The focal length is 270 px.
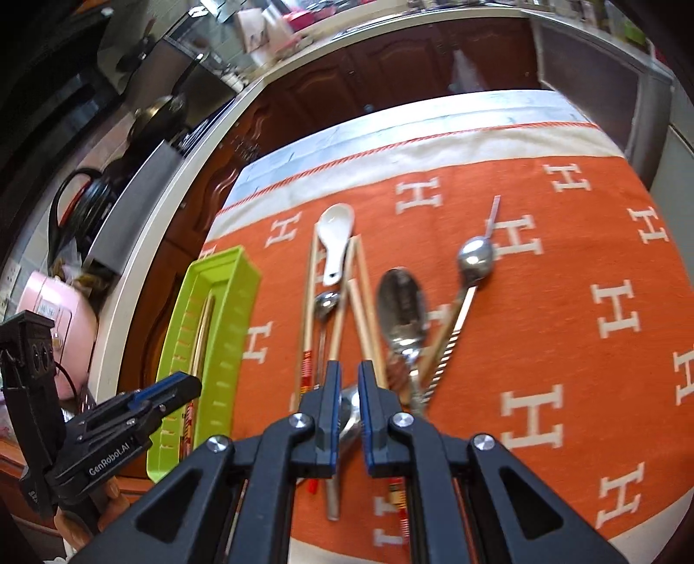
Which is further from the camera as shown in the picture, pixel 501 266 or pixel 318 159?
pixel 318 159

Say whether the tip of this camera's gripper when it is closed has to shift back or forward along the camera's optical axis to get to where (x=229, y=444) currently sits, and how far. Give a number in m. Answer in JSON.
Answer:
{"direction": "back", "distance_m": 0.068}

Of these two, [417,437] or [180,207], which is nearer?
[417,437]

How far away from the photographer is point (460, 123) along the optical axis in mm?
284

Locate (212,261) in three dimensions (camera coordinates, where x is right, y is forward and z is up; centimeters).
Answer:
(-17.4, 30.8, 4.9)

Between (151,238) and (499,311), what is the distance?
54.9 centimetres

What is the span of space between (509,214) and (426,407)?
7.15 inches

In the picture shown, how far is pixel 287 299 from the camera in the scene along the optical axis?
27.5 cm

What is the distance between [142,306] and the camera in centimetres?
38.5

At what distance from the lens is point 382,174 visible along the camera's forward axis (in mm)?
293

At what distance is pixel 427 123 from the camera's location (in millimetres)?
312

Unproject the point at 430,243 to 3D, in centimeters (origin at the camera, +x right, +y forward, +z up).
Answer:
(7.4, 22.6, 5.0)

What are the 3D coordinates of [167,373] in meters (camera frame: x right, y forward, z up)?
(-0.229, 0.271, -0.094)

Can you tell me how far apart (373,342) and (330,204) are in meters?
0.19

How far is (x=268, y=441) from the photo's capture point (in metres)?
0.07

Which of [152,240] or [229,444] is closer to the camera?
[229,444]

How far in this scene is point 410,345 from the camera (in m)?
0.19

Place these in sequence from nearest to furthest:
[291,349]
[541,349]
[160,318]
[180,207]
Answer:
[541,349]
[291,349]
[160,318]
[180,207]

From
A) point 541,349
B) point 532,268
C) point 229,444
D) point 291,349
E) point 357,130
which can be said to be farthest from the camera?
point 357,130

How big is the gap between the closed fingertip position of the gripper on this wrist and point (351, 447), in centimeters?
9.3

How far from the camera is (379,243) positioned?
0.25m

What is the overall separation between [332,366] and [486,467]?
0.08m

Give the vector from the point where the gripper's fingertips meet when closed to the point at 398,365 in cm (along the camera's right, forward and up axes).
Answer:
(3.7, 6.5, -1.3)

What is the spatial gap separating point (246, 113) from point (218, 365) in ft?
2.77

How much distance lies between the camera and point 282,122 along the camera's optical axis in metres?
0.88

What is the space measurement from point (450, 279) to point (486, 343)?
0.06 metres

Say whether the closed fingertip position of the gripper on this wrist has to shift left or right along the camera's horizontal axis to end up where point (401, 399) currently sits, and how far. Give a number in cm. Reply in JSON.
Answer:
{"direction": "right", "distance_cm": 3.8}
